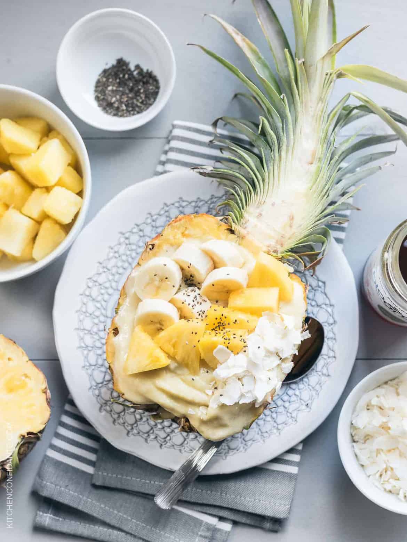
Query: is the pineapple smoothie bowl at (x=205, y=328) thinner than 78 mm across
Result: no
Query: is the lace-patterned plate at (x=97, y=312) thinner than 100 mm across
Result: no
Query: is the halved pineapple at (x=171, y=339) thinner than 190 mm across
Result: yes
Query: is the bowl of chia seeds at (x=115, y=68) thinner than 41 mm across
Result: no
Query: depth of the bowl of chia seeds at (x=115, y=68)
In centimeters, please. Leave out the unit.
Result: 65.6
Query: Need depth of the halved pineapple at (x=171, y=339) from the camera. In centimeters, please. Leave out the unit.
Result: 52.9
